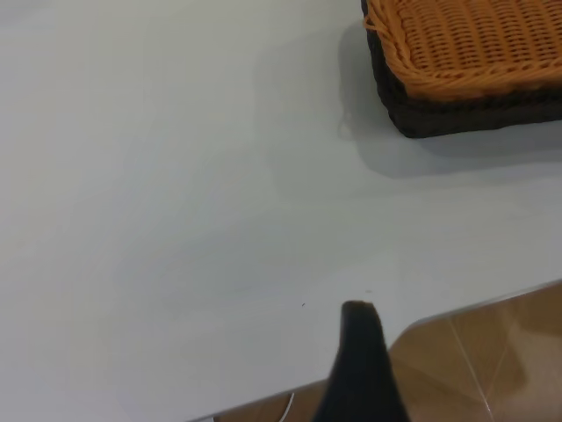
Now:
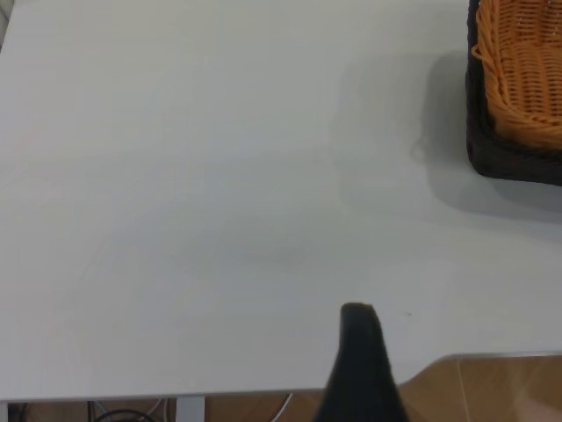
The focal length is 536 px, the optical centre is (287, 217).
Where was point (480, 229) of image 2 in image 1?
[420, 192]
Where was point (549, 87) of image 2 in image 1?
[453, 37]
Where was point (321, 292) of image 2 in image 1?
[281, 293]
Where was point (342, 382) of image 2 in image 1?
on the gripper
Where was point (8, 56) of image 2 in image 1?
out of view
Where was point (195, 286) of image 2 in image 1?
[154, 320]
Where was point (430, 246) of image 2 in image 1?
[376, 220]
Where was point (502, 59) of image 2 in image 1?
[402, 20]
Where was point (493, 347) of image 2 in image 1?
[457, 303]
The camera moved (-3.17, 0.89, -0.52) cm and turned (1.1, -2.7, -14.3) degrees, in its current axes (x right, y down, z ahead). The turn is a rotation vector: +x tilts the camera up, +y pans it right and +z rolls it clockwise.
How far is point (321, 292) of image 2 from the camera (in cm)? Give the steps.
Match in image 1: (281, 293)
Lens distortion: small
With the camera's turn undone = (281, 293) rotated by (-1.1, 2.7, 14.3) degrees = (286, 303)
Shift in x = 286 - 321 = -35 px
Pixels from centre = 286 - 287 = -1 px
Depth = (focal length * move right - pixels from centre * move ahead) / shift = (536 * (-3.17) - (-1) * (-0.52)) / (-35) = (-1699.12 - 0.52) / (-35) = -1699.64 / (-35) = 48.6 cm
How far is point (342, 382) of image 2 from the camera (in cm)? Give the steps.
Match in image 1: it moves with the camera, so can't triangulate
Estimated depth ≈ 9.2 cm
